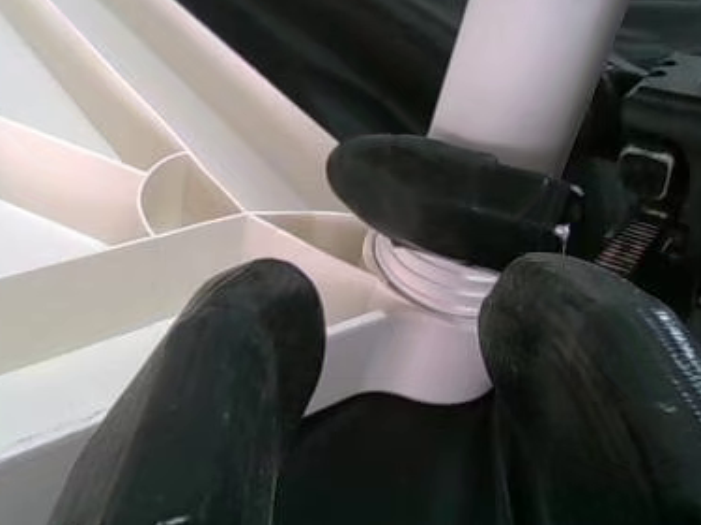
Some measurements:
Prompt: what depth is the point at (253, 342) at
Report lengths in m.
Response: About 0.075 m

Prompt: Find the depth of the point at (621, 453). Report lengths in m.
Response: About 0.065 m

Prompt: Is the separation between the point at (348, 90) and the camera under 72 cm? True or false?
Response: True

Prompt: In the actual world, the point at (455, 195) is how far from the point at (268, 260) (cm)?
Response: About 8.2 cm

